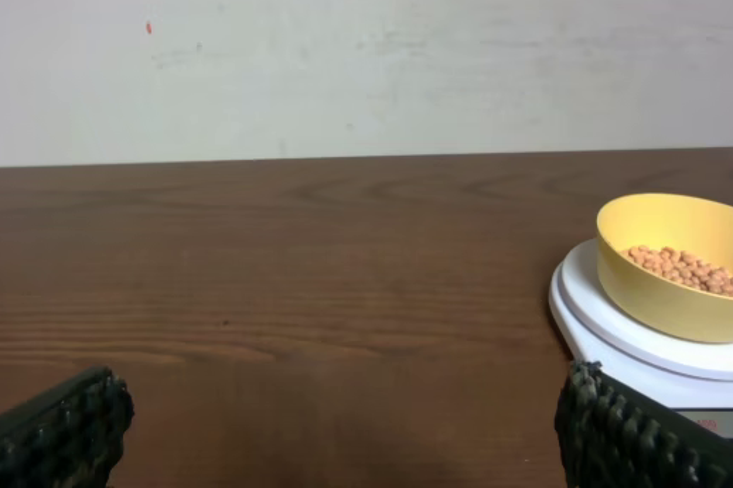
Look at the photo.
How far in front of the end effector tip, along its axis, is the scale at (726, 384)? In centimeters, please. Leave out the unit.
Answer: 12.9
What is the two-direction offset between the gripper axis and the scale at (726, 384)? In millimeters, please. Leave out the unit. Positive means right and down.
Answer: +221, +123
